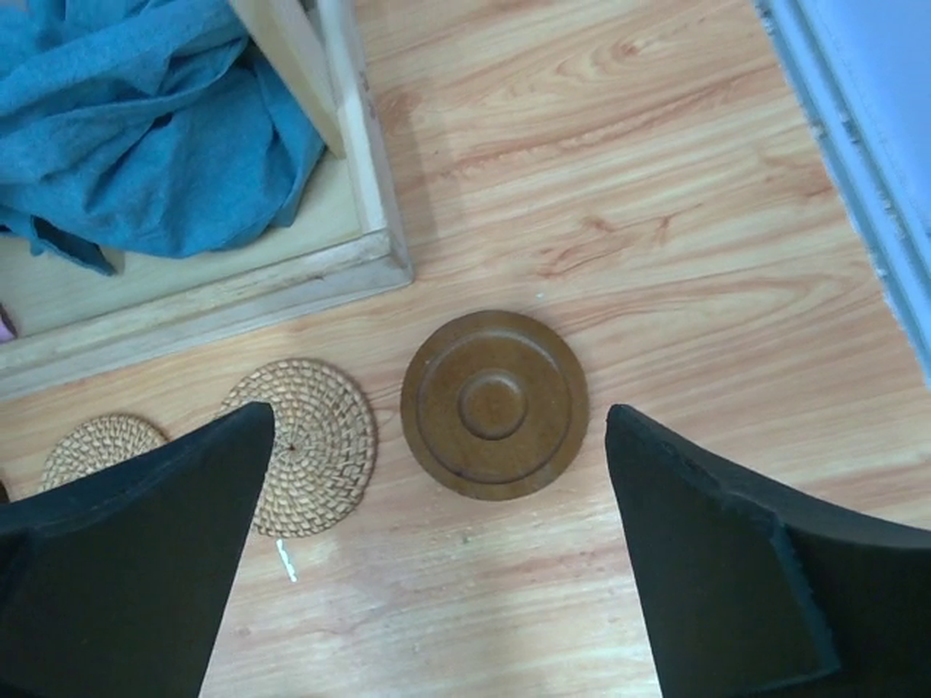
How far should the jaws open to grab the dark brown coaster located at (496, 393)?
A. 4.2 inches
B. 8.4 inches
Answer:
A.
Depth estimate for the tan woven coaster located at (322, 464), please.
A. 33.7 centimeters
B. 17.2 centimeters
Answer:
A.
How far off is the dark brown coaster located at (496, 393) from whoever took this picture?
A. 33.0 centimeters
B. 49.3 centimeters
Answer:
A.
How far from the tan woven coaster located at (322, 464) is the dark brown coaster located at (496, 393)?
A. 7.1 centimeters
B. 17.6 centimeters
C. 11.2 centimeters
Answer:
C.
